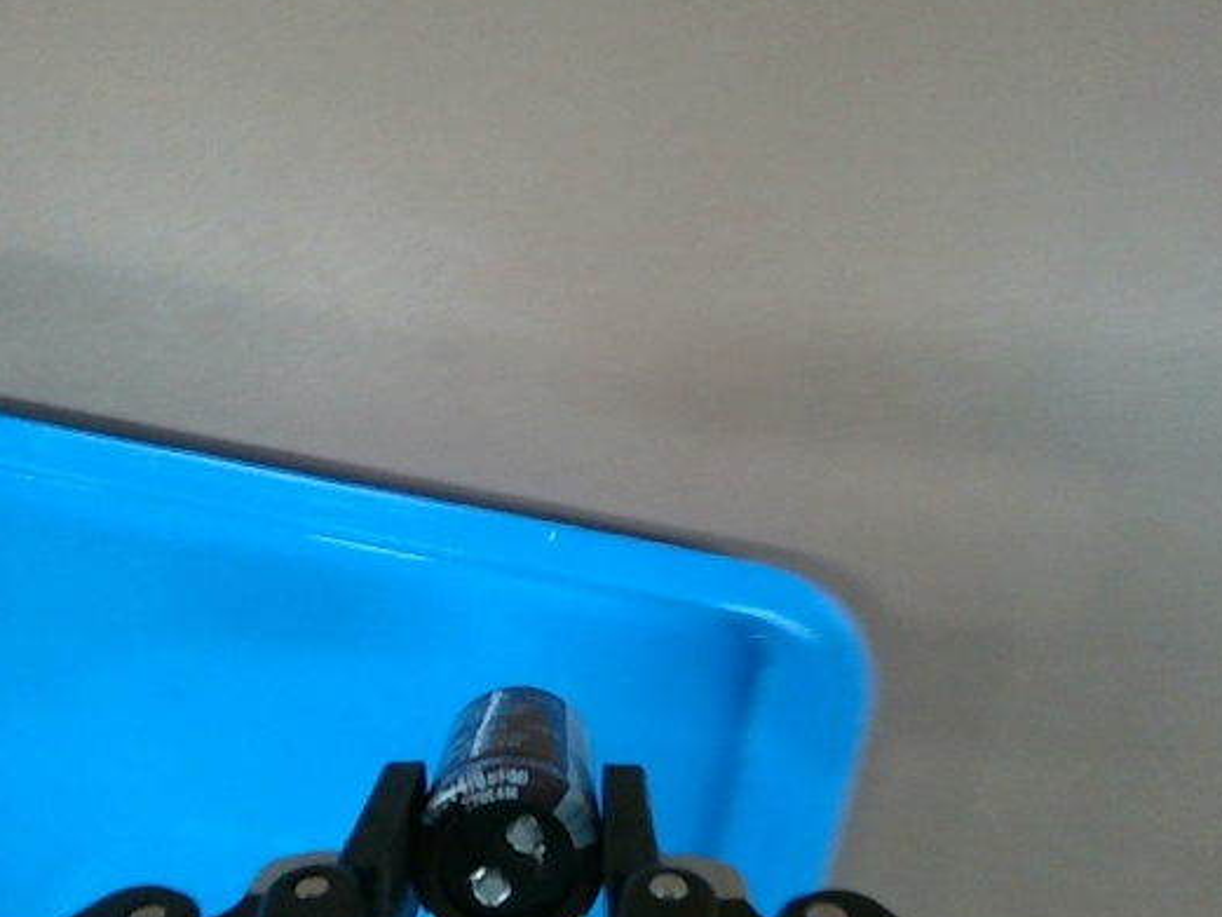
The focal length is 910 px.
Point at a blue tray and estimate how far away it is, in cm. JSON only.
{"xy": [109, 664], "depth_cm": 29.9}
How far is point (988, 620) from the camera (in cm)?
27.6
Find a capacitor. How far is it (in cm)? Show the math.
Pixel: (505, 847)
Opposite edges: (421, 819), (596, 819)
Span in pixels = 596 - 421 = 175 px
Actual span ≈ 2.8 cm
Depth = focal length × actual span / span in pixels = 910 × 2.8 / 175 = 14.6 cm
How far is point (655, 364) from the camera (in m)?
0.270
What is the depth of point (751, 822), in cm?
28.2
